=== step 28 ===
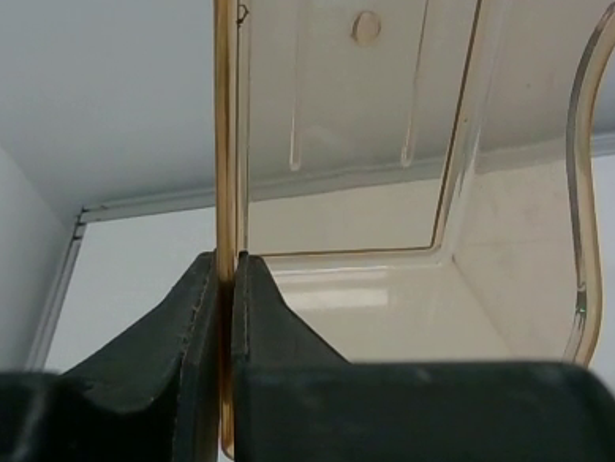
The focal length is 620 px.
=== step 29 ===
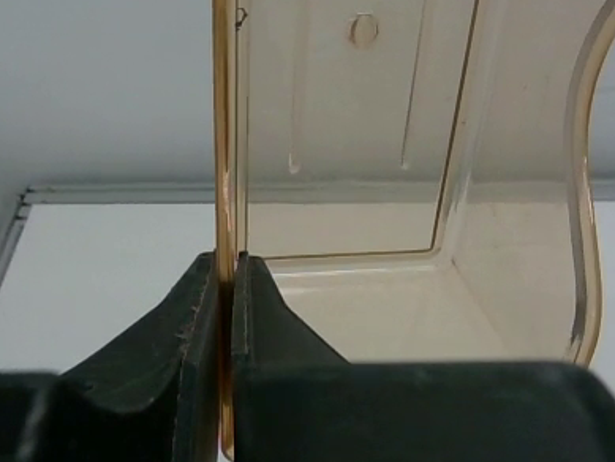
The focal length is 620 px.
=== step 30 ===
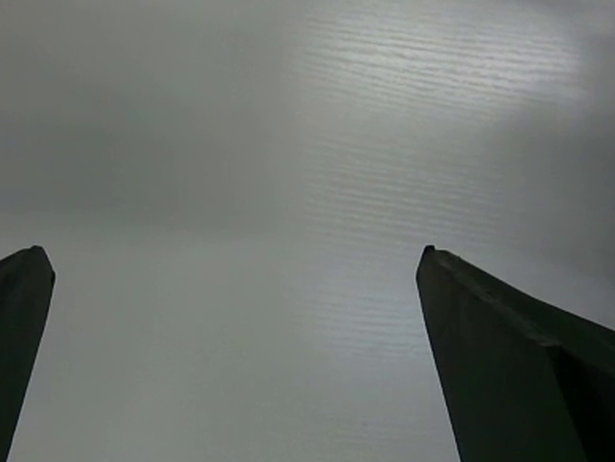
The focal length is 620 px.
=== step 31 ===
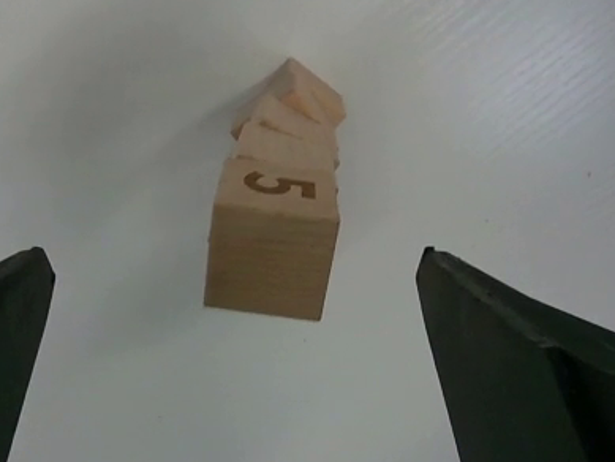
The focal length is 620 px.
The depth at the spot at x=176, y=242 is 31.2 cm.
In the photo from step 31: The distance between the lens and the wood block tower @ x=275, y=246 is 15.3 cm.
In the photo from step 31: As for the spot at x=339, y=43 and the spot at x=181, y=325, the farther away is the spot at x=181, y=325.
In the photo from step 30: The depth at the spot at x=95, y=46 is 27.2 cm.
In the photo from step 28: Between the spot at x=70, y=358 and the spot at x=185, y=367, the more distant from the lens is the spot at x=70, y=358.
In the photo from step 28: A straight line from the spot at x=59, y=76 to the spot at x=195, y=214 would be 29.0 cm long.
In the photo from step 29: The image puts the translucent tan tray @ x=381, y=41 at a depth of 15.8 cm.
